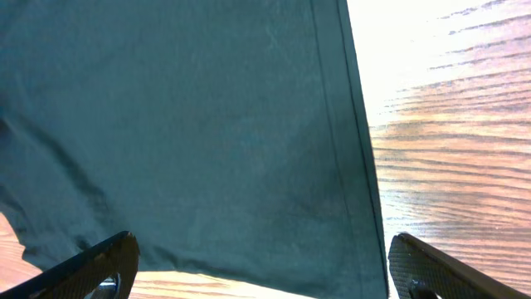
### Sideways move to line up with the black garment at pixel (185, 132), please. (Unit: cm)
7.4 to the left

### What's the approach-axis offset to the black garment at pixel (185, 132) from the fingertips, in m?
0.162

